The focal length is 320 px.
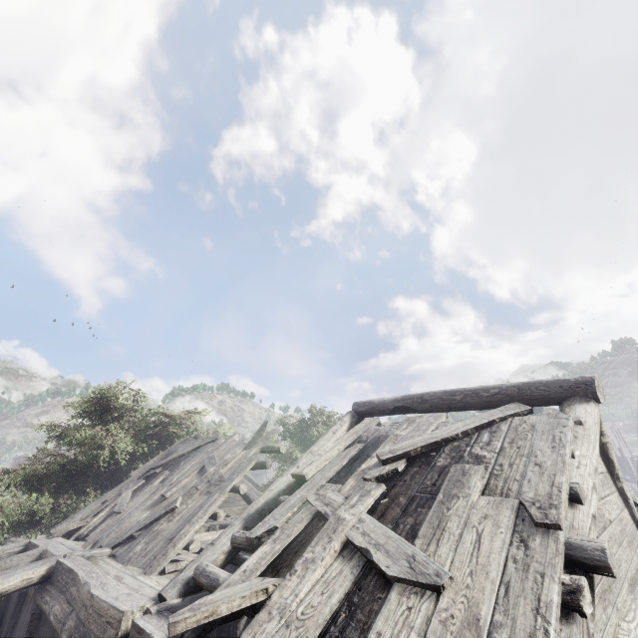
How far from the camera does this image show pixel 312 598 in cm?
296

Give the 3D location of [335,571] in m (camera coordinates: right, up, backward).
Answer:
(0.16, -2.53, -3.19)

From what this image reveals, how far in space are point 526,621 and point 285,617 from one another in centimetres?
194

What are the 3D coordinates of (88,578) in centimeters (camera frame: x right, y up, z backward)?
(-413, -465, -571)

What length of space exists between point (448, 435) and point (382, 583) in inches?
99.7

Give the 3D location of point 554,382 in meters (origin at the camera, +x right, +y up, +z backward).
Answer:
(3.82, -1.03, -5.17)

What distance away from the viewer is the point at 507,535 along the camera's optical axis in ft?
9.34

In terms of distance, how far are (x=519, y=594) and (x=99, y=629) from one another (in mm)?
5537

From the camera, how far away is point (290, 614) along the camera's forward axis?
2875 millimetres

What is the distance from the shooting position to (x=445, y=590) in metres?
2.55

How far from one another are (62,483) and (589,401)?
22574 millimetres

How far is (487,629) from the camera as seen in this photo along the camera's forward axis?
2.20m

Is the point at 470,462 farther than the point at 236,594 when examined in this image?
Yes

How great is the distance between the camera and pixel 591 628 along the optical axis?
7.34 feet

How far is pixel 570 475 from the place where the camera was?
11.5 feet

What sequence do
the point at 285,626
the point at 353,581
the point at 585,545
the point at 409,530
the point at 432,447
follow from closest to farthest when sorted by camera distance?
the point at 585,545 → the point at 285,626 → the point at 353,581 → the point at 409,530 → the point at 432,447

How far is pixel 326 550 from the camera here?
3.43m

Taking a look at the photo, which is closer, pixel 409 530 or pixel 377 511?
pixel 409 530

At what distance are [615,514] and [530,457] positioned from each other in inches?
100

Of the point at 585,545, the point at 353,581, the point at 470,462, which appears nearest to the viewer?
the point at 585,545

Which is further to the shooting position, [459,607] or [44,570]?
[44,570]

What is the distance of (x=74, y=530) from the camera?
10.2 metres

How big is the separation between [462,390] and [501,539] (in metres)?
3.71
